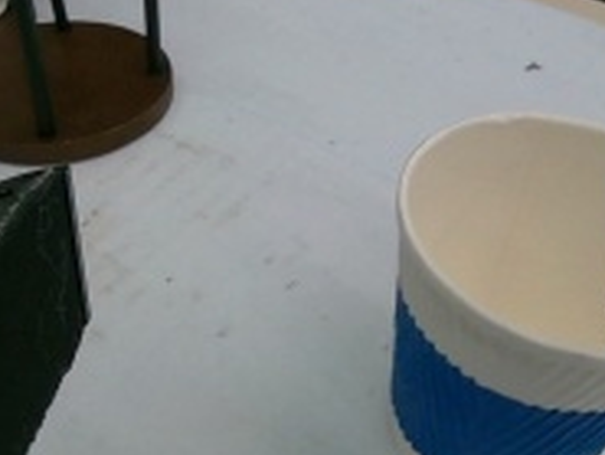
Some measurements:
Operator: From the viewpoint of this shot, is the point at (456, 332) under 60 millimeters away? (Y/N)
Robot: N
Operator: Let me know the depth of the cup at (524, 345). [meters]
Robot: 0.133 meters, roughly.
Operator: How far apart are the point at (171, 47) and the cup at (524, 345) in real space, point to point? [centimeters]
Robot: Straight line: 29.5 centimeters.
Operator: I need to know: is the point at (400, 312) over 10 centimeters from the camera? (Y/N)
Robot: Y
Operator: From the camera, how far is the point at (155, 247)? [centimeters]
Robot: The point at (155, 247) sits about 27.1 centimeters away.
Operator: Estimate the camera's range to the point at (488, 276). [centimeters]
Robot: It's roughly 21.2 centimeters from the lens.
